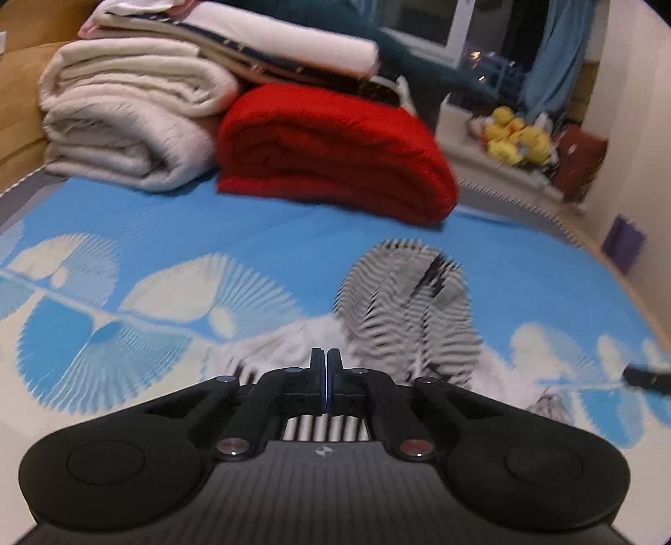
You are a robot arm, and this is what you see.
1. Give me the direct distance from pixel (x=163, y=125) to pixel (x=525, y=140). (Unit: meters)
1.374 m
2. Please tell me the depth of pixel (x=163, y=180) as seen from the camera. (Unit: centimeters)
57.9 cm
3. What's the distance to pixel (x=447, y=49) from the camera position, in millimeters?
1454 mm
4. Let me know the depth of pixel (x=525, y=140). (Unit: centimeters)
108.3 cm
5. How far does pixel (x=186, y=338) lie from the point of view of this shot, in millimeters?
352 mm
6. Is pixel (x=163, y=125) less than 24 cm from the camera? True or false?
False
